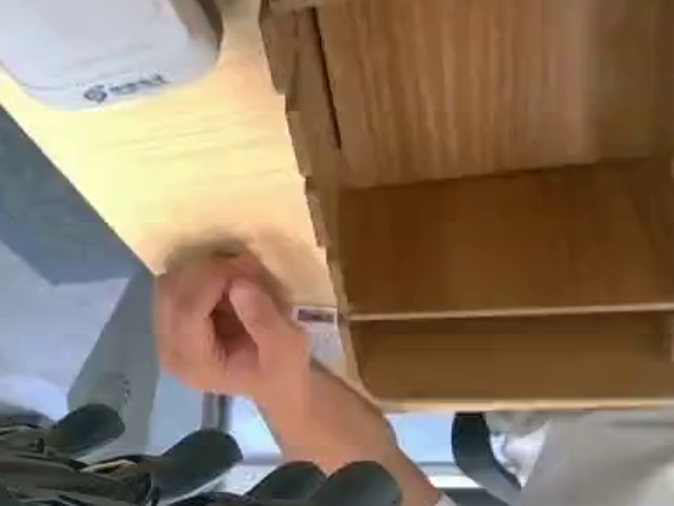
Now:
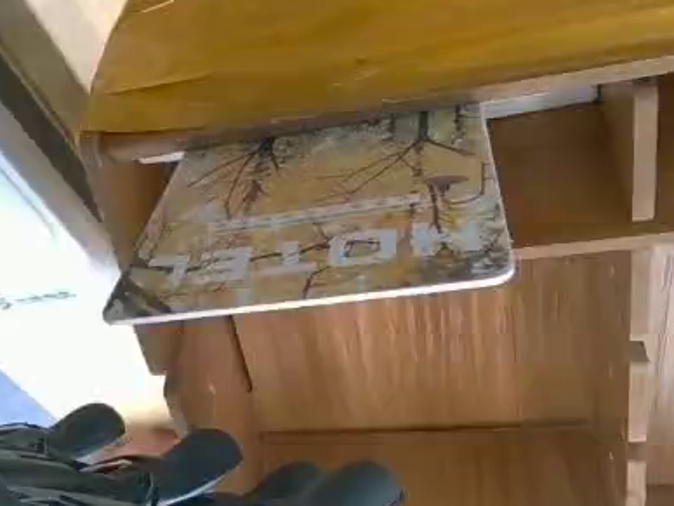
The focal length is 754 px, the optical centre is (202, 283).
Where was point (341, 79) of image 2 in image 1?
out of view
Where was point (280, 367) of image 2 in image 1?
[369, 121]
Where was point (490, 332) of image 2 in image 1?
[566, 74]
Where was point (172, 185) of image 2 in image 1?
out of view
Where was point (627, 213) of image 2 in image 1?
out of view
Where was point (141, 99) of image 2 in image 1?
out of view
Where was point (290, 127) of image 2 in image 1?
out of view
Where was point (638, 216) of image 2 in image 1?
out of view
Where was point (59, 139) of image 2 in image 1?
out of view
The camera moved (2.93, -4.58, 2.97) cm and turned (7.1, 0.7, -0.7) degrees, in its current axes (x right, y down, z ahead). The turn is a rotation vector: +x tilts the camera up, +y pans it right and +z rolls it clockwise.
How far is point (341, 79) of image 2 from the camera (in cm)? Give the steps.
In image 1: out of view, so can't triangulate
Depth ≈ 13.4 cm
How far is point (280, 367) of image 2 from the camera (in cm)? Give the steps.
In image 1: (369, 121)
Lens distortion: small
Corrected for the turn = (369, 121) rotated by (-7.1, -0.7, 0.7) degrees = (358, 219)
Shift in y = 219 - 367 = -148 px
Pixels from centre = 219 - 283 = -64 px
Depth = (focal length * move down - pixels from centre * move ahead) / shift = (754 * (-4.58) - (-64) * 2.97) / (-148) = (-3453.32 - (-190.08)) / (-148) = -3263.24 / (-148) = 22.0 cm
